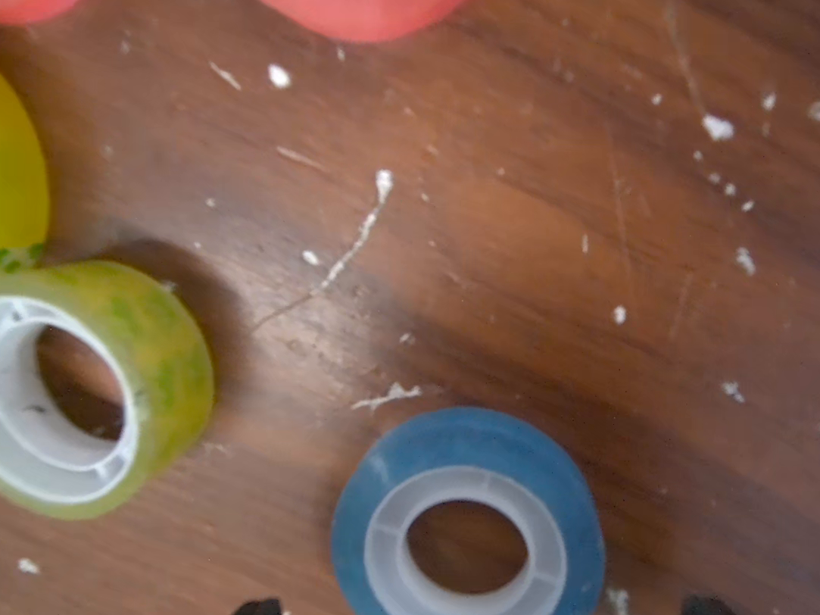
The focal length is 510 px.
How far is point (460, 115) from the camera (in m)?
0.090
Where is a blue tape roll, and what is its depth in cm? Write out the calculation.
Pixel: (459, 454)
Edge pixels: (334, 569), (596, 517)
Span in the image = √((596 - 334)² + (569 - 517)²) = 267 px
True span ≈ 5.4 cm
Distance = focal length · true span / span in the image = 510 · 5.4 / 267 = 10.3 cm
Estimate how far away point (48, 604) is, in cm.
12.6
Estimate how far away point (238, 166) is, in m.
0.095
